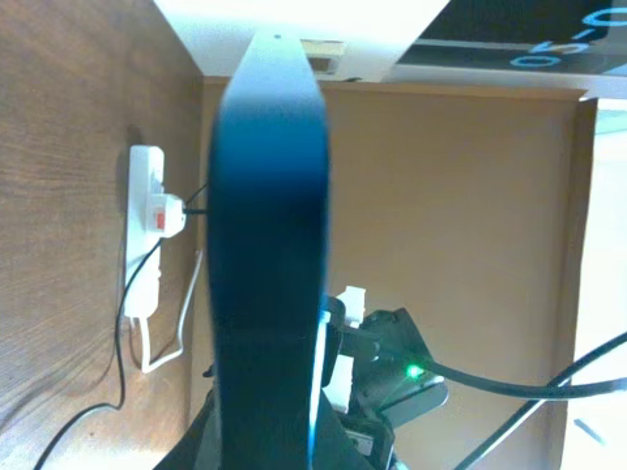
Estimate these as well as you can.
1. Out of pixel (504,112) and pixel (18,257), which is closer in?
pixel (18,257)
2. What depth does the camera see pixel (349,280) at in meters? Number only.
0.913
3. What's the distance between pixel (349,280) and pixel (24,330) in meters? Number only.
0.686
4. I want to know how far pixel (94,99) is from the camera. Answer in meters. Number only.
0.380
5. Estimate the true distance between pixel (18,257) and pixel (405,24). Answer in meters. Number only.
0.558
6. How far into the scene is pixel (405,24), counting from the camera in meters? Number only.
0.602
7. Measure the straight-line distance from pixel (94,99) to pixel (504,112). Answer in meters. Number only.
0.834
